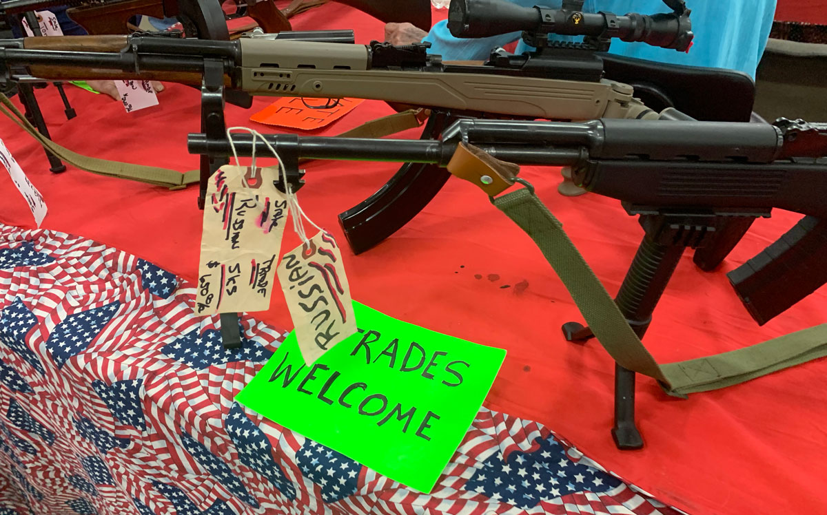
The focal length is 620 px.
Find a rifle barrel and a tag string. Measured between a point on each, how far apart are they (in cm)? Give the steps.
Rifle barrel: at (375, 151), depth ≈ 49.3 cm
Tag string: at (284, 181), depth ≈ 51.0 cm
Gap across the image ≈ 8.0 cm
Depth gap = 51.0 - 49.3 = 1.7 cm
Total distance = √(gap across the image² + depth gap²) = √(8.0² + 1.7²) = 8.2 cm
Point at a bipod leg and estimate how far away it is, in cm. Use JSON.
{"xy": [213, 165], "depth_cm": 65.9}
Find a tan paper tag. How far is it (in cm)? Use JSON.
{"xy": [240, 240], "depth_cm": 54.8}
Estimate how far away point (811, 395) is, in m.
0.681
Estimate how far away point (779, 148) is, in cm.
52.6
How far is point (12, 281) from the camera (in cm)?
79.9
